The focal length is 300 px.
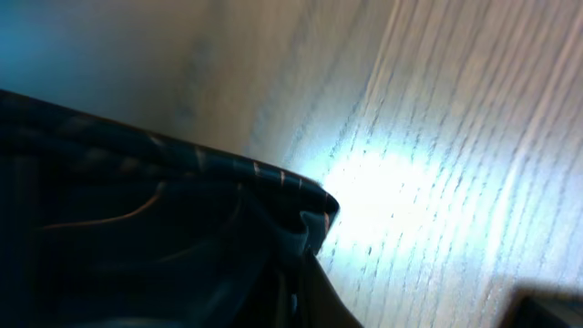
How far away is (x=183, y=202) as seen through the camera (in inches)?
3.76

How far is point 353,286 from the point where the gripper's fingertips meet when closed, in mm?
38

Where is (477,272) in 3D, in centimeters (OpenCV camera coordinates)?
(8.4, 4.9, 13.0)

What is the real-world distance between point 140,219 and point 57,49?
5.3cm

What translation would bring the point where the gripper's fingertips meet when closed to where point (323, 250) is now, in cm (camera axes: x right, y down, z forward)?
(1.3, -0.2, 1.6)

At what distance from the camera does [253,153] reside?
0.317 feet

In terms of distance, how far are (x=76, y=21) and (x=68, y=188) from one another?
0.157 ft

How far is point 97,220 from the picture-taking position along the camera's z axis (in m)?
0.093

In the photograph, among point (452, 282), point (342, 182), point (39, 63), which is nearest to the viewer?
point (39, 63)

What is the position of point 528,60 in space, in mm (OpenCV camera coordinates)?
(88, -38, 108)

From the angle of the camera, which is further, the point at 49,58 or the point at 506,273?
the point at 506,273

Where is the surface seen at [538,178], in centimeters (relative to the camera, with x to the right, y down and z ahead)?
(10.5, 0.6, 12.3)

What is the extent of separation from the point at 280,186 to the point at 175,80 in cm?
4.6

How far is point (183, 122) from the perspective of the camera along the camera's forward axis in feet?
0.295

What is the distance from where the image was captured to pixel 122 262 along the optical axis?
3.83 inches

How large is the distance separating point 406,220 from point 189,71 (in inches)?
3.72

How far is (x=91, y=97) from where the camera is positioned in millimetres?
83

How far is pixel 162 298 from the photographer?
0.339 ft

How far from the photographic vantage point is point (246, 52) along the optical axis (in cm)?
8.8

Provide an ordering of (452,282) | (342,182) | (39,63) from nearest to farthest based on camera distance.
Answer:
1. (39,63)
2. (342,182)
3. (452,282)

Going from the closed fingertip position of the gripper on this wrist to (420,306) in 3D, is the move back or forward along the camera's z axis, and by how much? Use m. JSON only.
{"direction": "forward", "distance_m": 0.033}

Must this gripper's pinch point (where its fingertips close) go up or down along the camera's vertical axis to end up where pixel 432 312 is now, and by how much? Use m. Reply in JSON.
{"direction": "down", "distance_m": 0.032}

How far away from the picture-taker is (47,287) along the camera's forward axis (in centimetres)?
9.5

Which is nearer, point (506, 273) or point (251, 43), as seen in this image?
point (251, 43)

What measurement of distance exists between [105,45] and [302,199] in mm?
75
